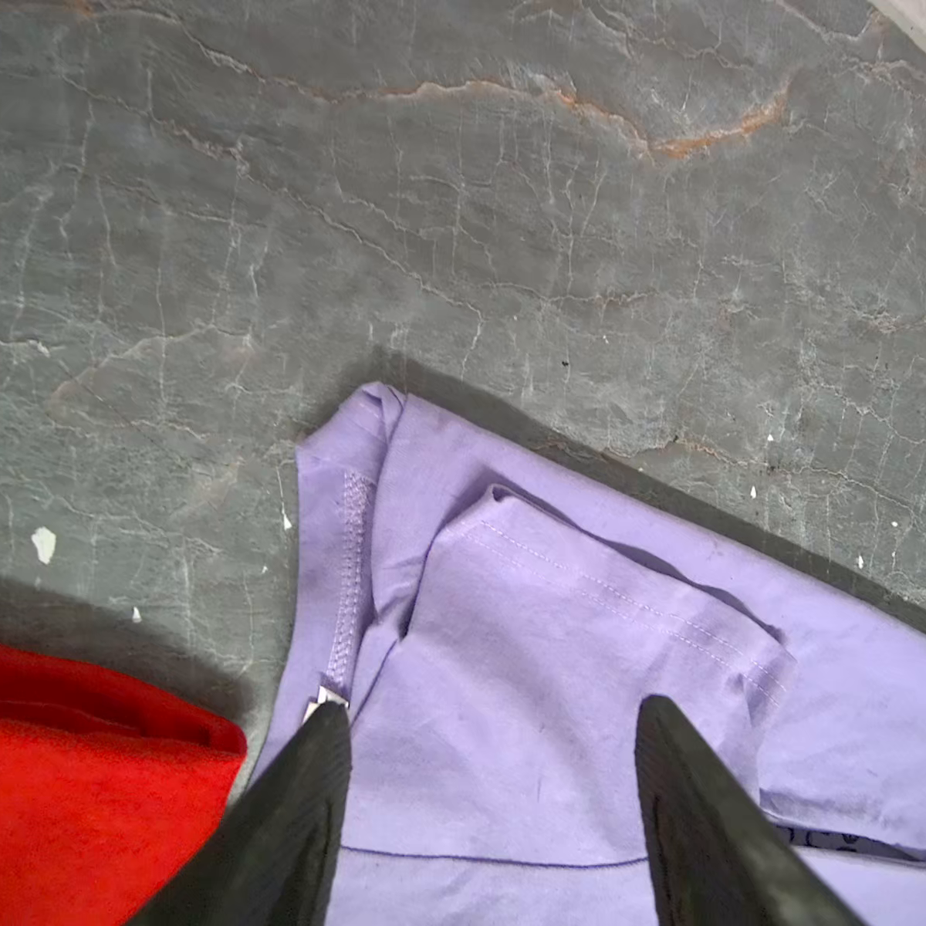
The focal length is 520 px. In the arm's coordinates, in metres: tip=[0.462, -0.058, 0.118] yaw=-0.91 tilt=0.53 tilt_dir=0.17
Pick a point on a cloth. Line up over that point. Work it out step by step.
Cloth: pixel (508, 599)
Spot straight below the gripper: (414, 590)
Gap right in the image ≈ 0.036 m
Gap up in the image ≈ -0.005 m
Image right, in the arm's axes = (cos(yaw), sin(yaw)) = (cos(-0.91), sin(-0.91)) = (0.614, -0.790)
Image up, in the arm's axes = (-sin(yaw), cos(yaw)) = (0.790, 0.614)
Move = gap right × image right + gap up × image up = 0.036 × (0.614, -0.790) + (-0.005) × (0.790, 0.614) = (0.018, -0.032) m
Target = tip + move = (0.462, -0.058) + (0.018, -0.032) = (0.480, -0.090) m
Distance to move = √(0.018² + (-0.032)²) = 0.037 m
Already lined up (within 0.02 m)? 0.037 ≥ 0.02, so no
